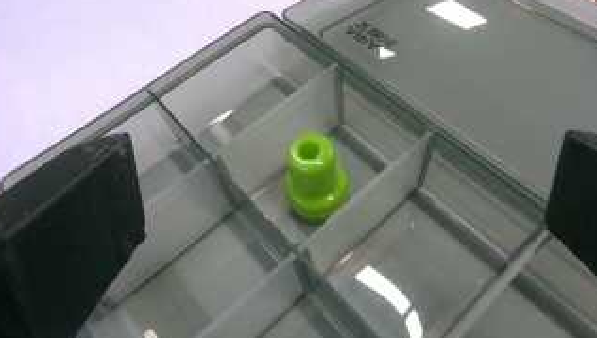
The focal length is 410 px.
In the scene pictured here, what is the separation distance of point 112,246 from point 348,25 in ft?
0.57

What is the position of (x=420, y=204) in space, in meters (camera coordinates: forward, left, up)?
(0.174, -0.052, -0.015)

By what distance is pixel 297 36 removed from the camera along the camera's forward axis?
18.0 cm

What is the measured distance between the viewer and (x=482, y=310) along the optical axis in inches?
5.77

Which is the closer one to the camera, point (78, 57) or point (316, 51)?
point (316, 51)

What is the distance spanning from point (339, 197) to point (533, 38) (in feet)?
0.48

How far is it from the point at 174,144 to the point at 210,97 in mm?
29

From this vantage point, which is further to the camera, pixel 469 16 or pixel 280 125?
pixel 469 16

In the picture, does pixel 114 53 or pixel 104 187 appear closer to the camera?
pixel 104 187

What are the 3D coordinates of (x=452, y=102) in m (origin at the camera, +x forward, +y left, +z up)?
(0.198, -0.076, 0.033)

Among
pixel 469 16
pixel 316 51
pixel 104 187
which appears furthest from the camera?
pixel 469 16

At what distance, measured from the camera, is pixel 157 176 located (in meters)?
0.20

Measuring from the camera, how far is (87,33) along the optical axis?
260 millimetres

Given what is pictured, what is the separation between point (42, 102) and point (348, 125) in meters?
0.17

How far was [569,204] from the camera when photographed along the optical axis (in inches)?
3.03

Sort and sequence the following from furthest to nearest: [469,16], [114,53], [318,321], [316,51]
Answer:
[114,53] → [469,16] → [316,51] → [318,321]

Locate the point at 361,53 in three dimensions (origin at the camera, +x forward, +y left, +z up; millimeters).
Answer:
(200, -31, 57)

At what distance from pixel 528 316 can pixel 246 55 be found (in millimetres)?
160

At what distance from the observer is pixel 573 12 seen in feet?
0.72

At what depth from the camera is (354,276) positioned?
16.3 cm

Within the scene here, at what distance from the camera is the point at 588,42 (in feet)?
0.68

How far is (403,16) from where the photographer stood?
225 millimetres

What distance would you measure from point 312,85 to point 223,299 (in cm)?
9.2
